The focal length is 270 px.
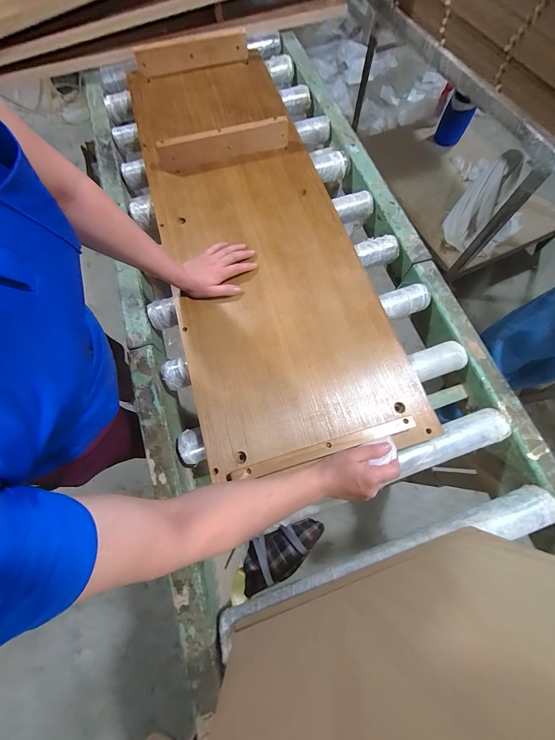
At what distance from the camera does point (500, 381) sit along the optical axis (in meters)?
0.529

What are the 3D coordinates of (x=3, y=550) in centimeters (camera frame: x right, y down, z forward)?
(-15.5, 10.2, 15.1)

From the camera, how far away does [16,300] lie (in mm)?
208

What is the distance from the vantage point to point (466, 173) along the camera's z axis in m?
1.453

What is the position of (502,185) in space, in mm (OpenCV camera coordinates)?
(910, -748, 1082)

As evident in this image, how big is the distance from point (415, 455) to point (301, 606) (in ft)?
0.974

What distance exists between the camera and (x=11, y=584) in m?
0.151

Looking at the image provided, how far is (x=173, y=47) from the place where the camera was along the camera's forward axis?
740 millimetres

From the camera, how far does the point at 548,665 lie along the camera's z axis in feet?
0.641

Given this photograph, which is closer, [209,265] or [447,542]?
[447,542]

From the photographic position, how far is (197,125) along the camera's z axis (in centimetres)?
70.7

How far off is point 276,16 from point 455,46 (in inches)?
23.65

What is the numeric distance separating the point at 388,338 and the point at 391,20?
1339mm

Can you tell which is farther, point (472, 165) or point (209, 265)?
point (472, 165)

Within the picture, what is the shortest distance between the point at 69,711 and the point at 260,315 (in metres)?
1.533

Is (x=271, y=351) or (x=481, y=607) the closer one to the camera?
(x=481, y=607)

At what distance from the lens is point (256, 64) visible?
2.500 feet

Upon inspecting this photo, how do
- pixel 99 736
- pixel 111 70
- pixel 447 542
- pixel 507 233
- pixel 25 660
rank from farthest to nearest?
pixel 507 233
pixel 25 660
pixel 99 736
pixel 111 70
pixel 447 542

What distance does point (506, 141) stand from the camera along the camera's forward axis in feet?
5.025

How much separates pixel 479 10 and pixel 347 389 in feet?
3.954

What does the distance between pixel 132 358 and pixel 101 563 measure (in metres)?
0.401

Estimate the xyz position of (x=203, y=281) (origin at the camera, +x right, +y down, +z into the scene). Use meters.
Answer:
(-0.144, -0.172, 0.521)

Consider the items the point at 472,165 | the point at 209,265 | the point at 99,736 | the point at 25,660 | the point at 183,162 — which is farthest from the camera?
the point at 472,165
